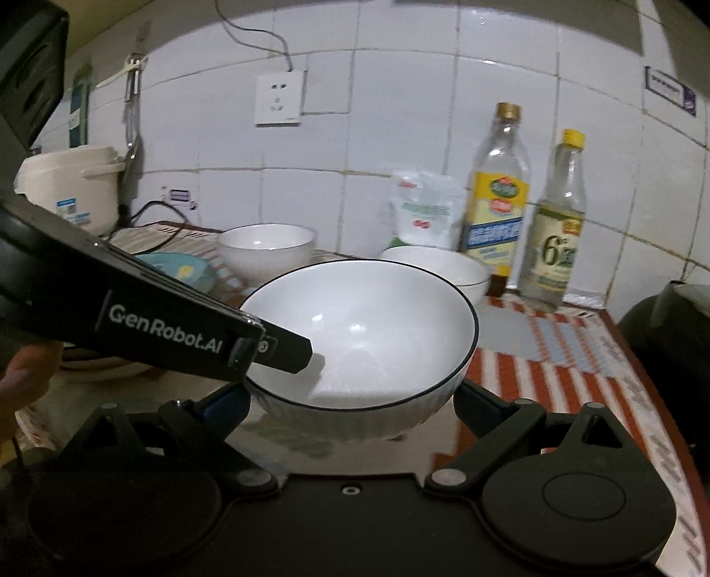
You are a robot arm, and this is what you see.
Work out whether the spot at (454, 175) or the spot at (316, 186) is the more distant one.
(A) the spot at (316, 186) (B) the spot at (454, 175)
(A) the spot at (316, 186)
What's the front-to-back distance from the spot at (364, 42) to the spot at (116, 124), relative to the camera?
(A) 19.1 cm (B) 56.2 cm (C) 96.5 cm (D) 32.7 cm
(A) 19.1 cm
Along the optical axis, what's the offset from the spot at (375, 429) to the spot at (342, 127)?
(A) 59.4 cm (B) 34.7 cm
(B) 34.7 cm
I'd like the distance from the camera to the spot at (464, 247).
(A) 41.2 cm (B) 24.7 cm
(A) 41.2 cm
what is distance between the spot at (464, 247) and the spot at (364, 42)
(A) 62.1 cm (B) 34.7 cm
(B) 34.7 cm
